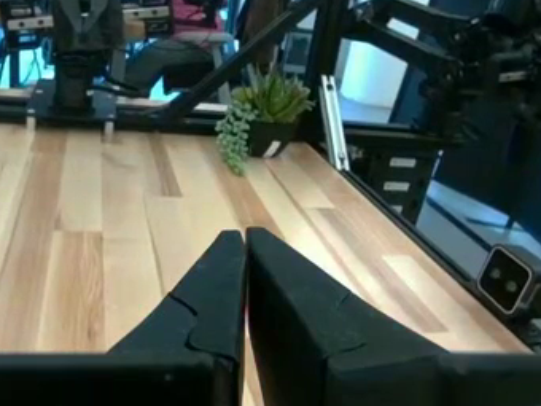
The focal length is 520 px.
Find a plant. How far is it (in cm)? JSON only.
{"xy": [272, 101], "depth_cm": 68.6}
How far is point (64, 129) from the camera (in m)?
0.730
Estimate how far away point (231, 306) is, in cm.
7.0
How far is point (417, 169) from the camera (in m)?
0.867
